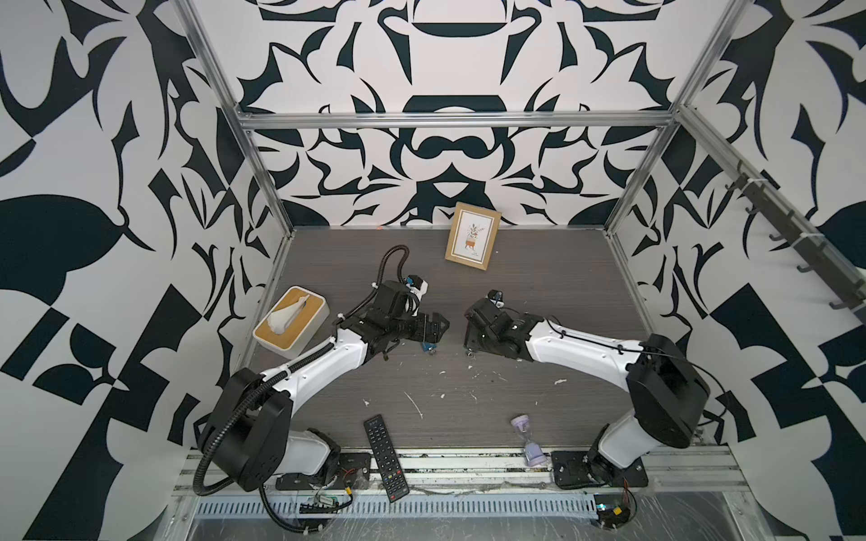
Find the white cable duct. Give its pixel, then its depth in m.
(232, 506), 0.714 m
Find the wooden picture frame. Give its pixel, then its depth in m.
(472, 234), 1.097 m
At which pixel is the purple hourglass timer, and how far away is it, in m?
(535, 458), 0.747 m
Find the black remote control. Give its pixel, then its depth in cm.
(394, 483), 73.0 cm
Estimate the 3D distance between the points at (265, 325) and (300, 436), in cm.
43.3
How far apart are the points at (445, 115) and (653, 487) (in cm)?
102.2
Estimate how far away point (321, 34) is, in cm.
80.5
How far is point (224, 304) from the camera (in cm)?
92.0
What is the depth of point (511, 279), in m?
1.10
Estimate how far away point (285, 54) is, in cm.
83.2
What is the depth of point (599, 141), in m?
1.03
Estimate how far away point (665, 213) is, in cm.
102.2
